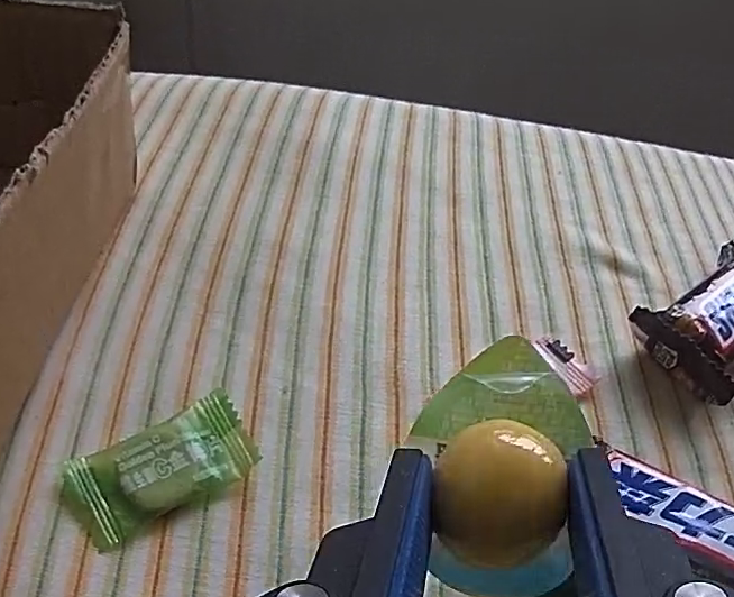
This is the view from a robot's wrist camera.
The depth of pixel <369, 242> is 23 cm.
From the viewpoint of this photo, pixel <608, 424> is 18 cm away.
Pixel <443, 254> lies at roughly 23 cm from the camera.
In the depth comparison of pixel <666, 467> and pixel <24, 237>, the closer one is pixel <24, 237>.
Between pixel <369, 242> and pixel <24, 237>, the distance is 12 cm.
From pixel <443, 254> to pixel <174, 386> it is 10 cm.
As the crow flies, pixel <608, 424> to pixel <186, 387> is 12 cm.
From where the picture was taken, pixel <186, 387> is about 18 cm away.
